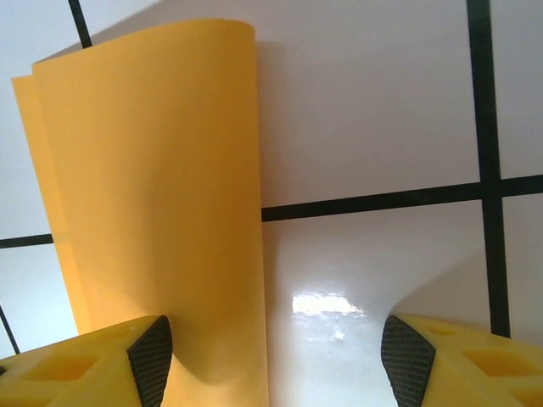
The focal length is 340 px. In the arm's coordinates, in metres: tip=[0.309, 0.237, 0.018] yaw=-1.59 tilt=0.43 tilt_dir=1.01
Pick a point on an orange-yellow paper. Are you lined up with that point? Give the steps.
Orange-yellow paper: at (140, 120)
Where the gripper would land: (287, 315)
Offset right in the image ≈ -0.032 m
Offset up in the image ≈ 0.057 m
Image right, in the arm's axes = (cos(yaw), sin(yaw)) = (cos(-1.59), sin(-1.59)) = (-0.019, -1.000)
Image up, in the arm's axes = (-sin(yaw), cos(yaw)) = (1.000, -0.019)
Move = offset right · image right + offset up · image up = -0.032 · (-0.019, -1.000) + 0.057 · (1.000, -0.019) = (0.058, 0.031) m
Goal = tip + move = (0.309, 0.237) + (0.058, 0.031) = (0.367, 0.268) m
Distance to move = √(0.058² + 0.031²) = 0.066 m
Lined up (within 0.02 m)? 0.066 ≥ 0.02, so no
